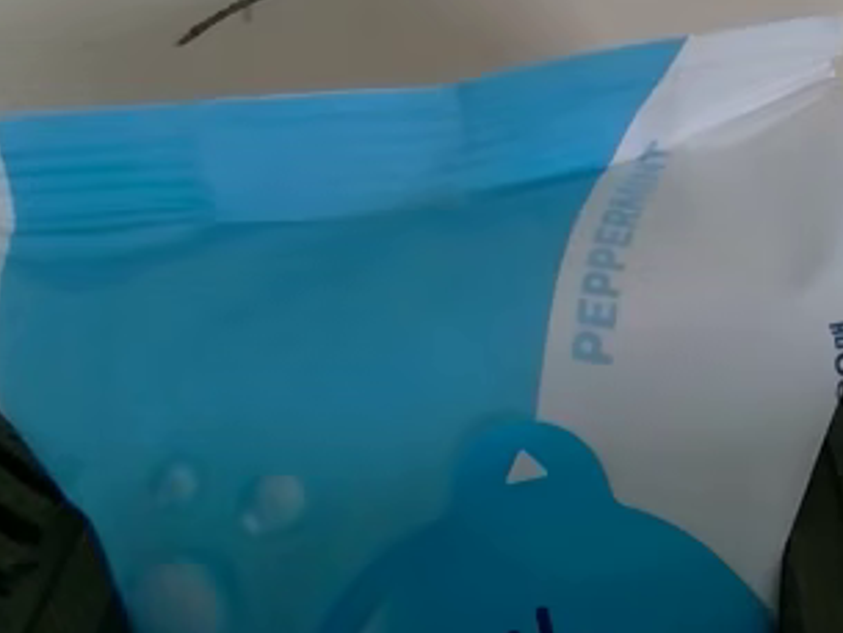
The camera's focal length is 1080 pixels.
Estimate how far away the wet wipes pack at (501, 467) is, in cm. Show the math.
Physical span ≈ 6.4 cm
Endpoints: (45, 467), (813, 467)
Span in the image = 813 - 45 = 768 px
Distance from the camera = focal length * physical span / span in the image = 1080 * 6.4 / 768 = 9.0 cm
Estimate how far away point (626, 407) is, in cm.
9.1
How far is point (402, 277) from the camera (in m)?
0.094
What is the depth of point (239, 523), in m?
0.087
